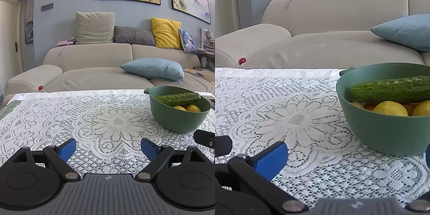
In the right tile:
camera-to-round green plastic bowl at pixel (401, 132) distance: 22.8 cm
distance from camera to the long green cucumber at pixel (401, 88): 29.1 cm
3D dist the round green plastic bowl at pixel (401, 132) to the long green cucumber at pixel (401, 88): 8.7 cm
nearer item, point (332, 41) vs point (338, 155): Point (338, 155)
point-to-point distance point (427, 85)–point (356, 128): 11.8 cm
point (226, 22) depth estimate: 269.4 cm
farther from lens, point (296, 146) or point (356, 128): Point (296, 146)
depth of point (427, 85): 27.7 cm
